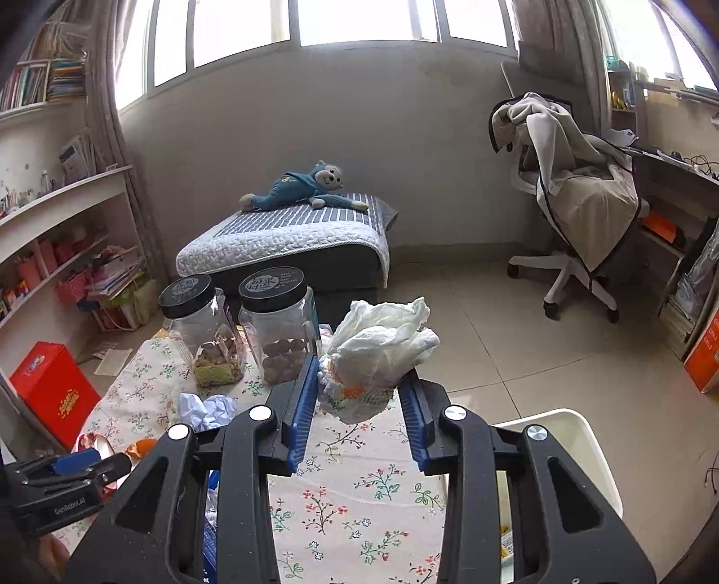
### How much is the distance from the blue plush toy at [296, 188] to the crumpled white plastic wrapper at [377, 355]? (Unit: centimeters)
approximately 86.4 cm

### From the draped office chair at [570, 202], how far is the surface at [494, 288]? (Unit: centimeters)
approximately 51.5 cm

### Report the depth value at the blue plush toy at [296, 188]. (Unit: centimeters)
approximately 85.1 cm

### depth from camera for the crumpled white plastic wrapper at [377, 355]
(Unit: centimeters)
approximately 9.9 cm

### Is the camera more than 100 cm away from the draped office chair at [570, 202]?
no

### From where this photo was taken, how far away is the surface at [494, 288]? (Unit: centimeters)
approximately 105.3 cm

